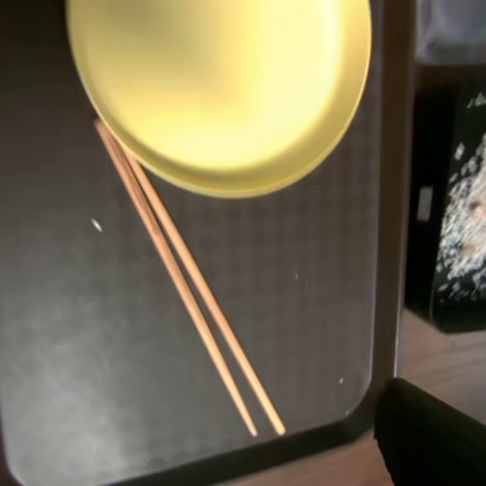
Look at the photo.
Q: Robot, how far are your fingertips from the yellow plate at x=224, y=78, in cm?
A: About 22cm straight-line.
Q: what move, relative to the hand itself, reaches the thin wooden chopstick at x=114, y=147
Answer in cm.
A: The thin wooden chopstick at x=114, y=147 is 4cm to the left, 1cm up and 18cm forward.
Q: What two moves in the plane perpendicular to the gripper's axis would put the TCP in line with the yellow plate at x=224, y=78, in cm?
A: To line the gripper up with the yellow plate at x=224, y=78 in its own frame, it should move 2cm to the right and 4cm up.
